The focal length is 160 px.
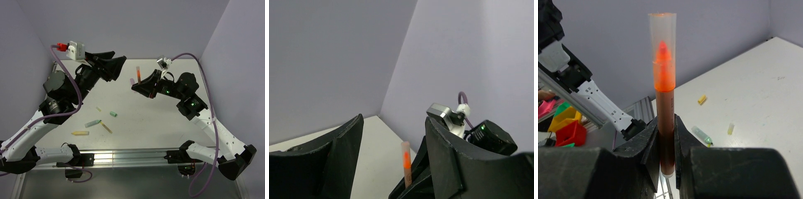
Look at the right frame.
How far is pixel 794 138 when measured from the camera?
45.9 cm

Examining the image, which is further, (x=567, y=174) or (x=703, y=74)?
(x=703, y=74)

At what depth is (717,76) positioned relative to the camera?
0.77 meters

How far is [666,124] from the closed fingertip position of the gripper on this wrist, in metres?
0.04

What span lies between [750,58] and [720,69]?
0.15 meters

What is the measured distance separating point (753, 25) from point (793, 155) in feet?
2.04

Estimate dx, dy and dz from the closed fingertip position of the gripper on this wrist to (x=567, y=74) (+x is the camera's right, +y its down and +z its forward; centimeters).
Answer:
(-30.4, -9.0, 31.8)

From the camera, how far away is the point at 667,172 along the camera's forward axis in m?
0.12

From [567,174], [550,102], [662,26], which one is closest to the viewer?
[567,174]

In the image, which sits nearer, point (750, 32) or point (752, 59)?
point (752, 59)

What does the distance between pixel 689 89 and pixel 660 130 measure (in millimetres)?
690

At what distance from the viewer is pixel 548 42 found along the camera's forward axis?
0.30m

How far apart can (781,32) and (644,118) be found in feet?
2.50

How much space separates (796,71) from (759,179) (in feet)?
2.43

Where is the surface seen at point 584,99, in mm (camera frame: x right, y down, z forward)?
(-432, 5, 780)

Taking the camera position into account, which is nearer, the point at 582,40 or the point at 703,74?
the point at 582,40

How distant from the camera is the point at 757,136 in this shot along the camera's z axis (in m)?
0.51

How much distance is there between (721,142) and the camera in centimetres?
53.9

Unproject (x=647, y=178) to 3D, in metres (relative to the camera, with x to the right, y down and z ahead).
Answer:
(-0.012, 0.035, 0.072)

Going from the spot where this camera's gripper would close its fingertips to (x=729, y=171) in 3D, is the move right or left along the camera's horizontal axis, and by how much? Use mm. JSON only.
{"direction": "right", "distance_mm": 16}

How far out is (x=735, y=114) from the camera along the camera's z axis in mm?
592

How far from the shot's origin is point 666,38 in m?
0.08

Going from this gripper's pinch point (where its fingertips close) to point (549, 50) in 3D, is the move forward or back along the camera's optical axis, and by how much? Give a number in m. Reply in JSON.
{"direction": "forward", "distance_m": 0.179}

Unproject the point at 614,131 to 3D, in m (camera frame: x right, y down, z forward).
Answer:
(-0.293, 0.162, 0.801)

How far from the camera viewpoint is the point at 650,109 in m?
0.80

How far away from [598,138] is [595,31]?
506mm

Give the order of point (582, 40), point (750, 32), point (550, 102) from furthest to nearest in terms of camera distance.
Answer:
point (550, 102) > point (750, 32) > point (582, 40)
